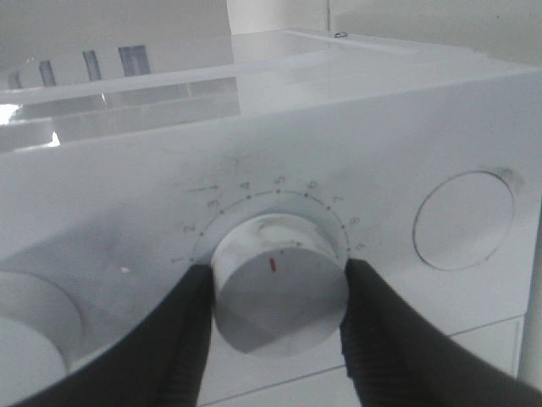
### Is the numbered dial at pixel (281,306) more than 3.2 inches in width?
no

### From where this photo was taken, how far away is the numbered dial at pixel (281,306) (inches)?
about 4.2 inches

